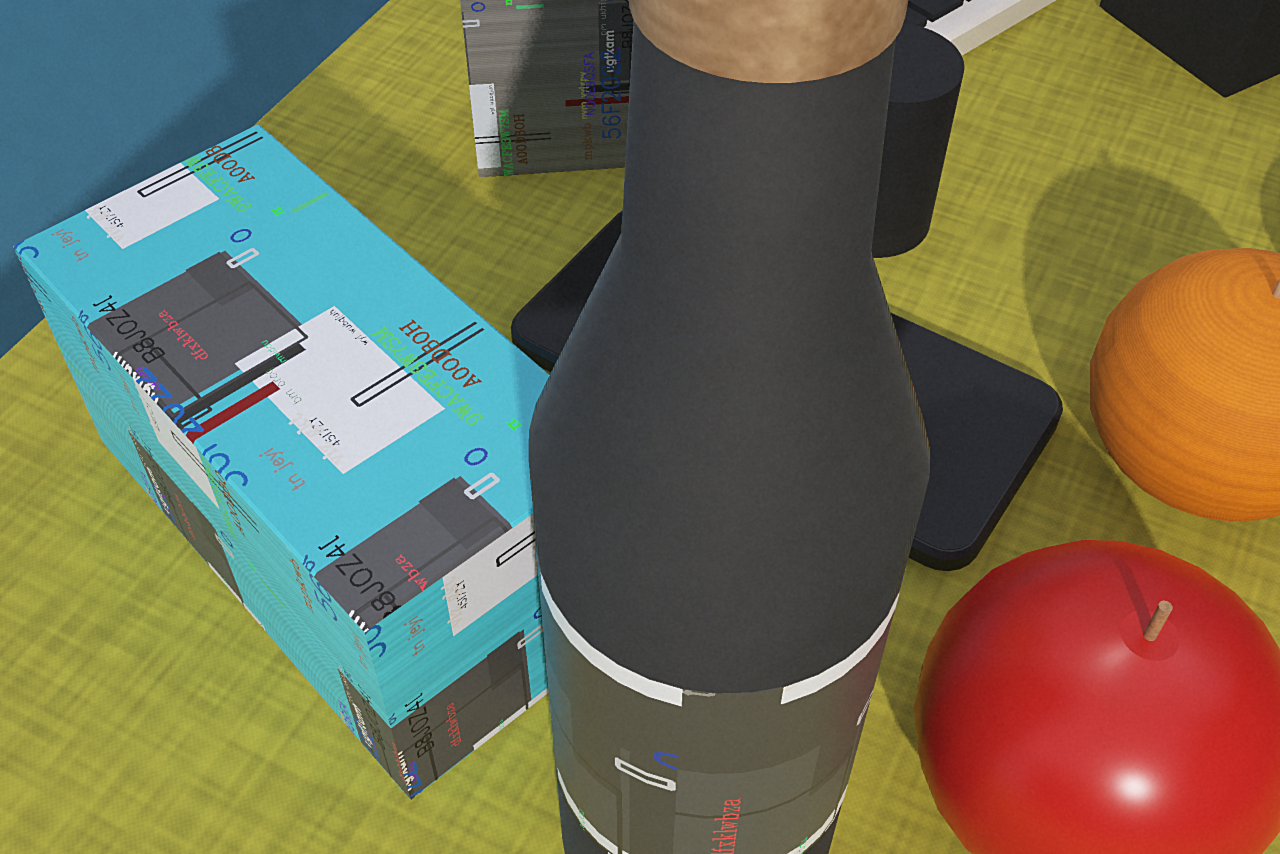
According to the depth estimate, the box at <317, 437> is 294 mm from the camera.
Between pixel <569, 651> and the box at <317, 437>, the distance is 95 mm.
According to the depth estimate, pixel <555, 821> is 319 mm from the camera.
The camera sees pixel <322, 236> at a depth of 332 mm.
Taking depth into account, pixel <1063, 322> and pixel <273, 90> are 773 mm apart.
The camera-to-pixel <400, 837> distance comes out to 316 mm.
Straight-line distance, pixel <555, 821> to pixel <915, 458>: 156 mm.
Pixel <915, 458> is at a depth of 200 mm.
